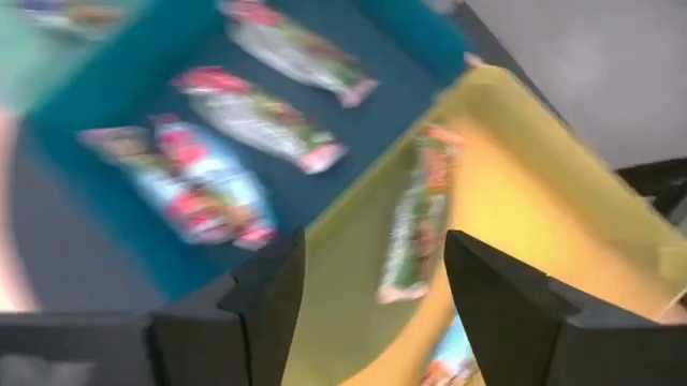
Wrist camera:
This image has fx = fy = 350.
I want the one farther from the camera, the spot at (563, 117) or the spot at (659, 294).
The spot at (563, 117).
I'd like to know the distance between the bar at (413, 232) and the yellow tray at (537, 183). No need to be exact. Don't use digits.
Ten centimetres.
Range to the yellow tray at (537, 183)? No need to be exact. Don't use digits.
Twenty-seven centimetres.
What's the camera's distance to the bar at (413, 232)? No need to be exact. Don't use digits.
Twenty-seven centimetres.
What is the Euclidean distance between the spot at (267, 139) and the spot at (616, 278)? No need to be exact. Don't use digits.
Twenty-eight centimetres.
